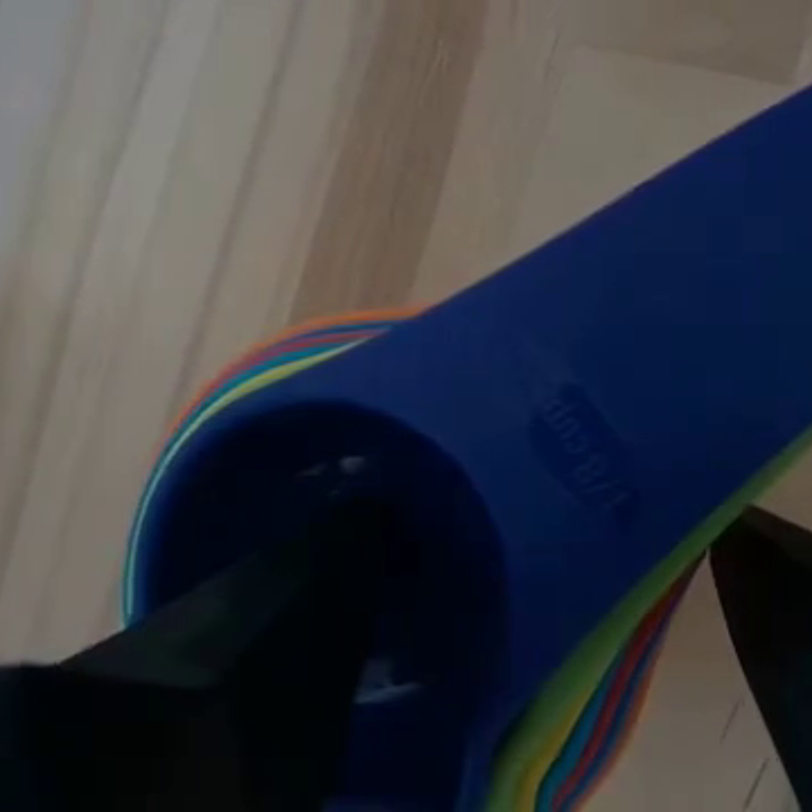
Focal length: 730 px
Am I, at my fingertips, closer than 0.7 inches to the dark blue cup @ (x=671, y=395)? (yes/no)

No

